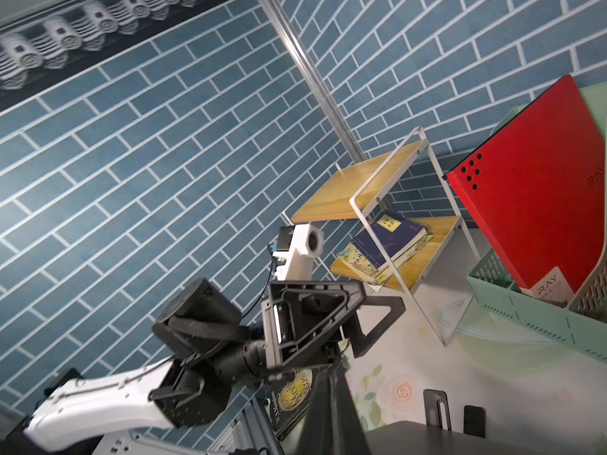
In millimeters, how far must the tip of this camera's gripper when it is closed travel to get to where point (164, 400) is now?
275

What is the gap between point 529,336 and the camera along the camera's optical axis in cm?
41.3

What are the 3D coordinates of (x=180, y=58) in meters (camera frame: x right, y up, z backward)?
(-0.299, 0.386, -0.663)

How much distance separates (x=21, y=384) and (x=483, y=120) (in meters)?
1.09

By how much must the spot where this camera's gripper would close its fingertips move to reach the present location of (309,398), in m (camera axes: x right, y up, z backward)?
(0.006, -0.325, -0.502)

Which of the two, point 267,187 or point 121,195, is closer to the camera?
point 121,195

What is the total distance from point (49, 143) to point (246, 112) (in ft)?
1.38

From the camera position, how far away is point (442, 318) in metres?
0.55

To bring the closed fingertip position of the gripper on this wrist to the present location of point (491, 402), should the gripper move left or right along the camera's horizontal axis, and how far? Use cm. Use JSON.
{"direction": "right", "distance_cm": 29.6}

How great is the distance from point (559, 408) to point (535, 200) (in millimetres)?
280

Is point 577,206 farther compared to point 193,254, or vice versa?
point 193,254

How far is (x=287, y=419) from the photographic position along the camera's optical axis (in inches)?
23.24

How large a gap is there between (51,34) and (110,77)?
0.10 m

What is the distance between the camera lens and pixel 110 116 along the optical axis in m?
0.61

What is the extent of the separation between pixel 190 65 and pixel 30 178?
0.41 metres

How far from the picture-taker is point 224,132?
2.326 ft

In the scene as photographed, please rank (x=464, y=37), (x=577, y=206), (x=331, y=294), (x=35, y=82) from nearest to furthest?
(x=331, y=294) < (x=577, y=206) < (x=464, y=37) < (x=35, y=82)

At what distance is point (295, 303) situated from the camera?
21.0 centimetres

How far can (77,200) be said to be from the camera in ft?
1.95

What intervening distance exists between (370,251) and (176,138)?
544 mm

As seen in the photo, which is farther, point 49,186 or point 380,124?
point 380,124

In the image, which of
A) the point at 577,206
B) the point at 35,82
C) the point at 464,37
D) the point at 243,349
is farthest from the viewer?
the point at 35,82

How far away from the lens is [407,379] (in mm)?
496

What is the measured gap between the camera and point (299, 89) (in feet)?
2.58

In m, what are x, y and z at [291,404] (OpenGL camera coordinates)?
(-0.027, -0.406, -0.620)

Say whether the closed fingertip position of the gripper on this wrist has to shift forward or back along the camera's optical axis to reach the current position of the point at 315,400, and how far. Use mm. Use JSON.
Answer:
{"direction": "back", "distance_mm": 17}

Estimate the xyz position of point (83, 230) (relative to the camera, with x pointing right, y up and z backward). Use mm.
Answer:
(-480, -7, -600)
